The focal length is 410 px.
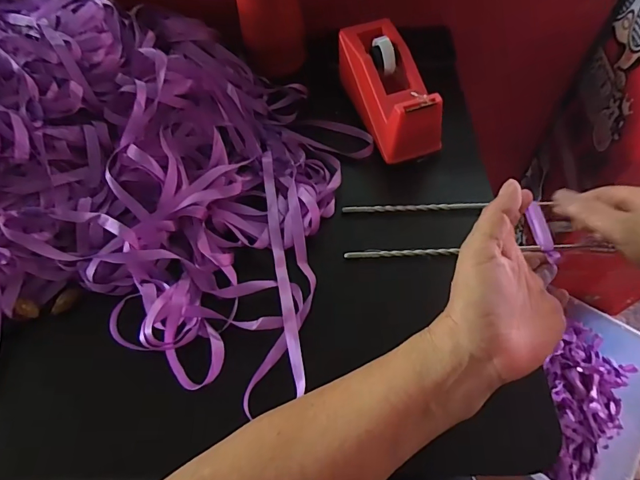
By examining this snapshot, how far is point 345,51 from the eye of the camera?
43.9cm

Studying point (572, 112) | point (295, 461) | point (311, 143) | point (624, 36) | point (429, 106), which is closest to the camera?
point (295, 461)

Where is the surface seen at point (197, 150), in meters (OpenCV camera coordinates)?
(-0.126, -0.092, 0.417)

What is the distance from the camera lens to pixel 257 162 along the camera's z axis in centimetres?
40.6

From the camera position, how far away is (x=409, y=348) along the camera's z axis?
0.253 m

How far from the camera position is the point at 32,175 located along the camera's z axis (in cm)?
36.6

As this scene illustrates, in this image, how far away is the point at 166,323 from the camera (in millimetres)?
313

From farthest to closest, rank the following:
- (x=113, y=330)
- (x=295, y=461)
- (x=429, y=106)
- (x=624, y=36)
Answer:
(x=624, y=36), (x=429, y=106), (x=113, y=330), (x=295, y=461)

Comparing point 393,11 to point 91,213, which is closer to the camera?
point 91,213

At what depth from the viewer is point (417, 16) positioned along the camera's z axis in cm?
52.2

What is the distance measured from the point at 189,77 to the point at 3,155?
0.575 feet

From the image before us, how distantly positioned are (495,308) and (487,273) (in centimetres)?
2.1

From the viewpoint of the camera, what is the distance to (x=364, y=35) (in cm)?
42.8

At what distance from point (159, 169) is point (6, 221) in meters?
0.129

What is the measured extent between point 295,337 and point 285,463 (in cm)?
9.6

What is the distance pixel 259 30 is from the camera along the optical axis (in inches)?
18.00

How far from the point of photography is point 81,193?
37.2cm

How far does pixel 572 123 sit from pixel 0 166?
719 mm

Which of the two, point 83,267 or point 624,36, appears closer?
point 83,267

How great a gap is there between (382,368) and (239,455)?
0.097 m

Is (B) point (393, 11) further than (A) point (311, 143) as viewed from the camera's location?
Yes

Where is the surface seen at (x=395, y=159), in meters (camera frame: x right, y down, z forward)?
(0.075, -0.080, 0.403)

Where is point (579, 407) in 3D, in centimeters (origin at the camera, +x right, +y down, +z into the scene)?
(40.6, 26.2, 63.3)
